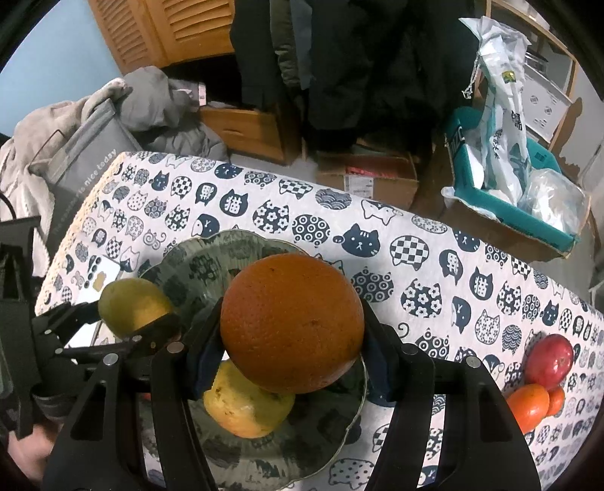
**Question:** Is the surface at 324,212 or the surface at 203,366 the nearer one?
**Answer:** the surface at 203,366

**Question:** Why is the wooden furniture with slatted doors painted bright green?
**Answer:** It isn't green; the slatted furniture is an orange-brown wood colour.

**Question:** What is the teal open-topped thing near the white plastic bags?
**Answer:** A plastic basket or bin

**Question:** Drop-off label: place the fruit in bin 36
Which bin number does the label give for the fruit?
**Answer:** Bin 36

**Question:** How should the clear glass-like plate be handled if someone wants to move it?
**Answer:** Gently, keeping it level

**Question:** I'd like the distance from the camera to the surface at 230,52. In centimetres, please.
**Answer:** 44.1cm

**Question:** Give the depth of the cat-print tablecloth at 415,233 relative to the camera. In centimetres, please.
**Answer:** 21.4cm

